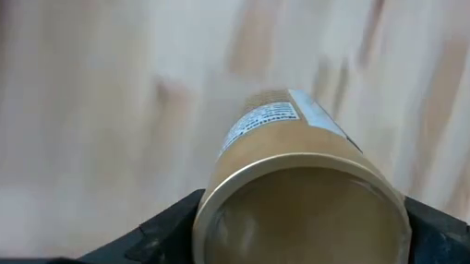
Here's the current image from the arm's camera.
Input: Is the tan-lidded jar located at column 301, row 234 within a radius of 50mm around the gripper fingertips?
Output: yes
